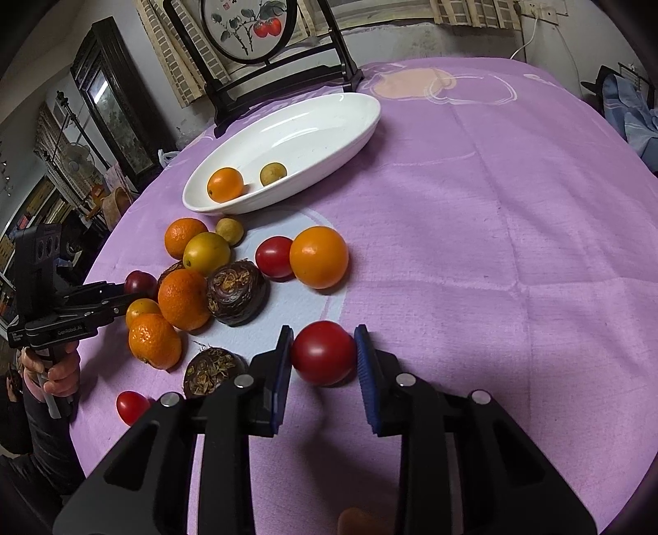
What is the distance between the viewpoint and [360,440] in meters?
0.095

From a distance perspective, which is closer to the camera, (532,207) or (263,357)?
(263,357)

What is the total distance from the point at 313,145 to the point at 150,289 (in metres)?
0.239

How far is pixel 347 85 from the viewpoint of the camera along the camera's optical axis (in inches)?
14.95

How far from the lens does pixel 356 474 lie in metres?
0.085

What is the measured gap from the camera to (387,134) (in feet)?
0.804

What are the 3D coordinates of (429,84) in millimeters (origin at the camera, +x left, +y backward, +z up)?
(-164, -298, 292)

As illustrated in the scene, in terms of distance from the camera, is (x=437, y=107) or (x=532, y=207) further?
(x=437, y=107)

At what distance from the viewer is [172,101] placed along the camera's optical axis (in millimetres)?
1106

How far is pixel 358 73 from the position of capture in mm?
418

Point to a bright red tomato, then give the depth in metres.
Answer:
[324, 353], 0.106 metres

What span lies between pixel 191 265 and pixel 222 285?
4.2cm

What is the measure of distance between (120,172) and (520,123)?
2172 mm

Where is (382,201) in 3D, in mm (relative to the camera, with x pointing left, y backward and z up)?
(-43, -182, 50)

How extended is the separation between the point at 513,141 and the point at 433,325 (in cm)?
20.4

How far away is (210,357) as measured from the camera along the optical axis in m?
0.128

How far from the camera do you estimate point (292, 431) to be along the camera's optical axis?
10.8cm

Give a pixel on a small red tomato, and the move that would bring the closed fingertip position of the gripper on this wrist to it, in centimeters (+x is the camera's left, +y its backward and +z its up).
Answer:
(132,406), offset (13.8, 1.0, -6.1)

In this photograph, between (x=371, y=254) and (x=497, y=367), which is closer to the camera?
(x=497, y=367)
